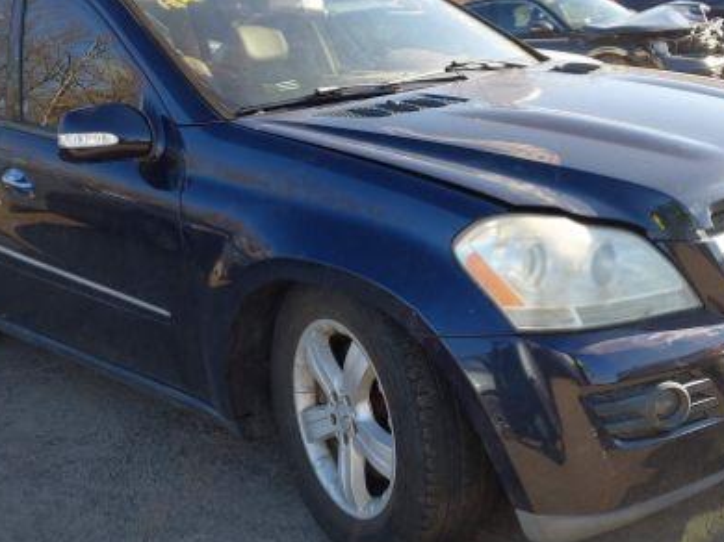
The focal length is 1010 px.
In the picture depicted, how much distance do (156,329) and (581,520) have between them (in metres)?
1.51

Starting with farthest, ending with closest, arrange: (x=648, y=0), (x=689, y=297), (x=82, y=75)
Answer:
(x=648, y=0), (x=82, y=75), (x=689, y=297)

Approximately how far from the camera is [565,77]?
3503mm

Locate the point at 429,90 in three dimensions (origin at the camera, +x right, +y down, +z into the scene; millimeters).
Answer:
(223, -595, 3285)

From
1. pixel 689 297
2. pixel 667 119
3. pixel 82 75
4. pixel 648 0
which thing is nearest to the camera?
pixel 689 297

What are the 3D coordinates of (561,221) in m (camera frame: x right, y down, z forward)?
(0.46, -0.11, 2.29)

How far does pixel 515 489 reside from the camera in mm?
2303

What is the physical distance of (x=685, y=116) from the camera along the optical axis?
9.43 ft

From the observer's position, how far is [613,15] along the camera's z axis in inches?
443

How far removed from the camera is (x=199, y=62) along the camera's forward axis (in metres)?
3.19

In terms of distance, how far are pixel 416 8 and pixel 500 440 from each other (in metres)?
2.27

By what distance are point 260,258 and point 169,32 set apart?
3.29 feet

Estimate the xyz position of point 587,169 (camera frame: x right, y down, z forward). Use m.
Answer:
(0.55, -0.25, 2.42)

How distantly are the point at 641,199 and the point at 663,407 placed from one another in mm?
477

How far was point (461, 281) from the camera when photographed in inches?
89.3

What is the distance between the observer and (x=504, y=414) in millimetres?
2246

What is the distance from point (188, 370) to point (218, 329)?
0.29m

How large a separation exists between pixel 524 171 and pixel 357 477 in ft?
3.13

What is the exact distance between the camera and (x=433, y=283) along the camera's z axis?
2.30 meters

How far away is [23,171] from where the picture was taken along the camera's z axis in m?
3.61

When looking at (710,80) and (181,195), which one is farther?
(710,80)

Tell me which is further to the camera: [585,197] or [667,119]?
[667,119]

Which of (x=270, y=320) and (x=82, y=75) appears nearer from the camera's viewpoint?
(x=270, y=320)
